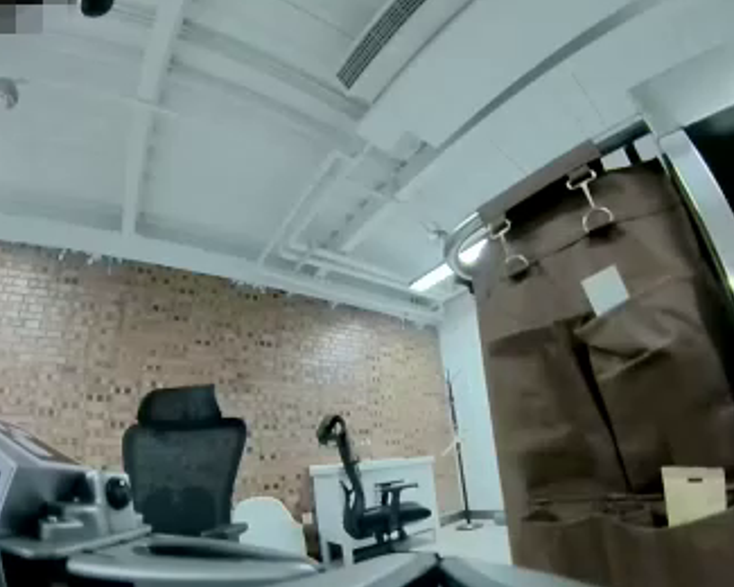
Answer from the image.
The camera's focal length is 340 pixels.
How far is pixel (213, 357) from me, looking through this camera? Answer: Approximately 2.65 metres.
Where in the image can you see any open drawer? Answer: Can't see any open drawer.
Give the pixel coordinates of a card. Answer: (696, 493)
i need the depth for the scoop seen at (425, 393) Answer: Scoop not found.
